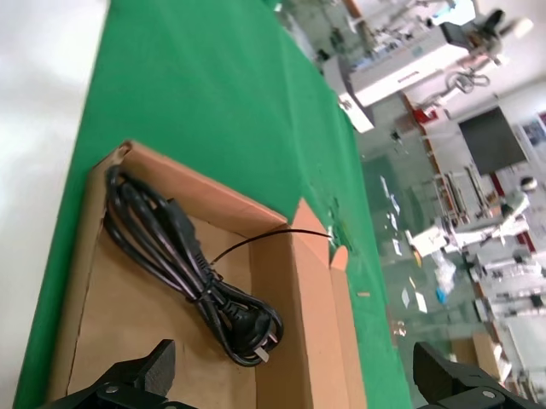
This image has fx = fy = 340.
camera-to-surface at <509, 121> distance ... 5.7 meters
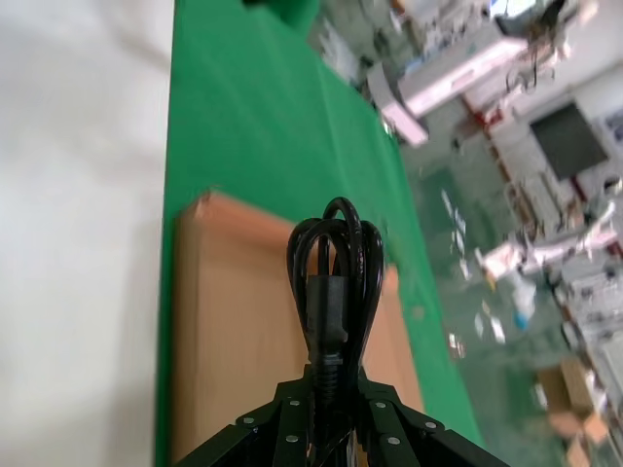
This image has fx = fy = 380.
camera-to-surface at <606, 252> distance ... 5.6 meters
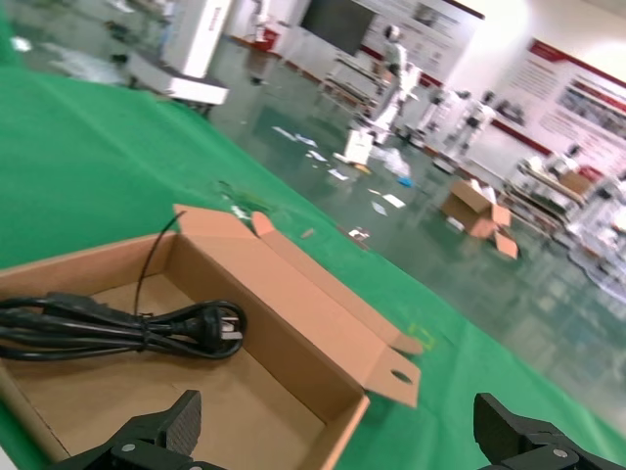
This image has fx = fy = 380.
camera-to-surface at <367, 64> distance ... 6.3 meters
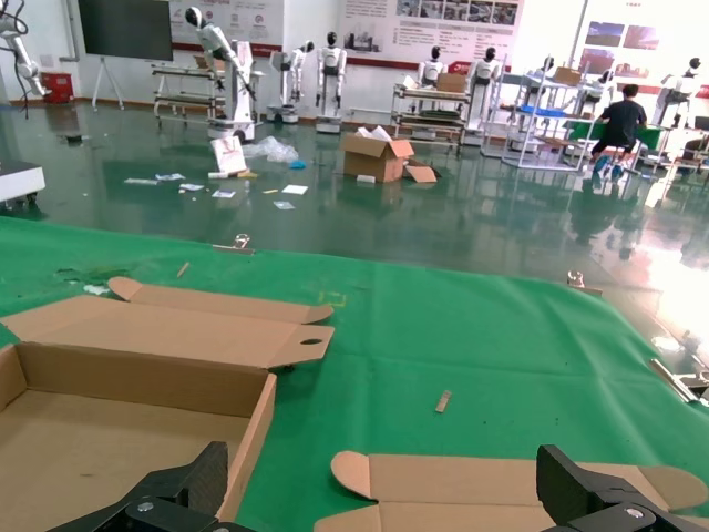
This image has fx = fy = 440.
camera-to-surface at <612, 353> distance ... 0.5 meters
